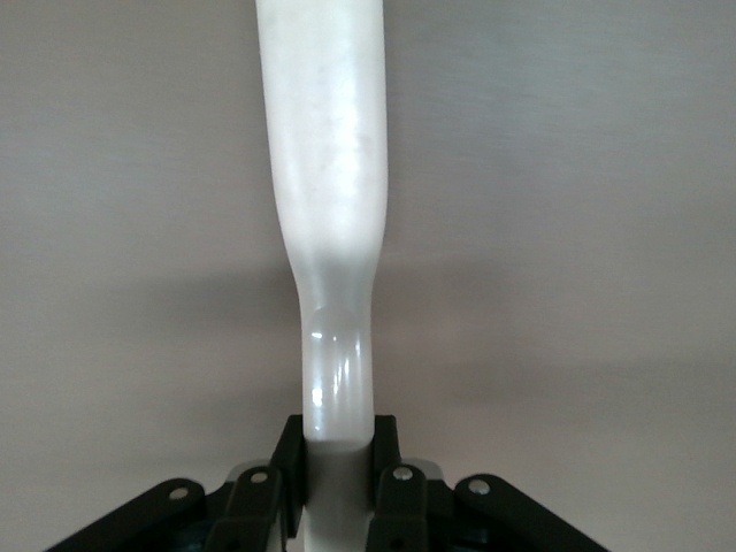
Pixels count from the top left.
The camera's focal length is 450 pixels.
the surface at 330,309 → the surface at 304,59 length (cm) ... 7.8
sensor-to-surface at 365,489 distance (cm) ... 14.4
distance camera to the surface at 304,59 (cm) ... 13.5
the surface at 104,133/the surface at 153,526 farther from lens ... surface at 104,133
range to the surface at 330,309 (cm) ... 14.4
distance from the surface at 506,28 to the surface at 153,526 (cm) ... 20.2
the surface at 36,446 or the surface at 506,28 in front ... surface at 506,28
